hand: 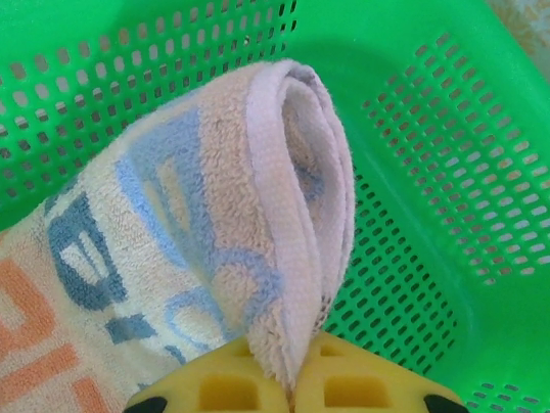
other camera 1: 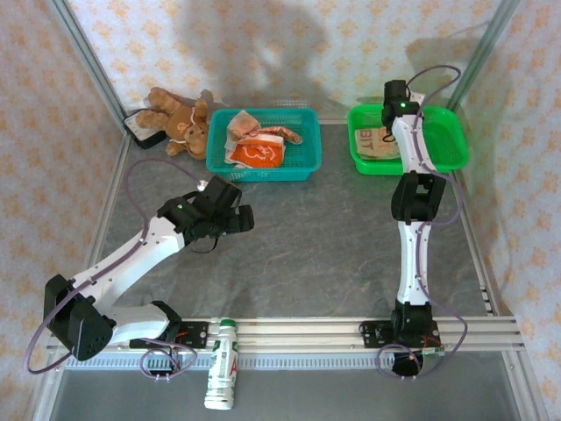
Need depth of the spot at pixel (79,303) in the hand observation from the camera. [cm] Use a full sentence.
The camera is separated from the spot at pixel (79,303) in the hand observation by 14.9 cm.

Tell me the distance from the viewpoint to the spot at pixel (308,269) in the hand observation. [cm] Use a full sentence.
The scene depth at the spot at pixel (308,269) in the hand observation is 7.4 cm.

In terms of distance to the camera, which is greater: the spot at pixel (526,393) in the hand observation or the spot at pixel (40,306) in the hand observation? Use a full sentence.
Of the spot at pixel (526,393) in the hand observation and the spot at pixel (40,306) in the hand observation, the one with the larger depth is the spot at pixel (526,393) in the hand observation.

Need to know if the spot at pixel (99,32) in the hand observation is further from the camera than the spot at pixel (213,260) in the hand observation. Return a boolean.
true

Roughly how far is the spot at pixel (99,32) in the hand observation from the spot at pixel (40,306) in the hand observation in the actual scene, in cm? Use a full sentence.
Between the spot at pixel (99,32) in the hand observation and the spot at pixel (40,306) in the hand observation, the distance is 10.3 cm.

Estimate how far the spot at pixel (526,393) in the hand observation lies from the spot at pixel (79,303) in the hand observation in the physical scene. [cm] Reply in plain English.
Straight-line distance, the spot at pixel (79,303) in the hand observation to the spot at pixel (526,393) in the hand observation: 20.9 cm.

